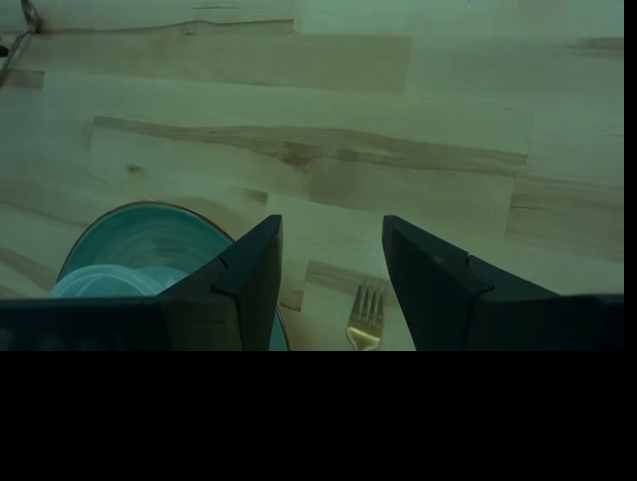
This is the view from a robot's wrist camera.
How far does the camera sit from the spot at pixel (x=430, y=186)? 218 mm
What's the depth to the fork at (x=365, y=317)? 230 mm
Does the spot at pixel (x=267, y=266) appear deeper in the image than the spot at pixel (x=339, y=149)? No
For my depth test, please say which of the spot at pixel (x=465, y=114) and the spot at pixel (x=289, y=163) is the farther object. The spot at pixel (x=289, y=163)
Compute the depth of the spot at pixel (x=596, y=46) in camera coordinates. 188 mm
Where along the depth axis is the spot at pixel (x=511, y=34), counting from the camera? 204 mm
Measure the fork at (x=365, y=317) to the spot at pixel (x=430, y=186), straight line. 106 mm
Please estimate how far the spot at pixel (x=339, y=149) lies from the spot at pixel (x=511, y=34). 136 mm
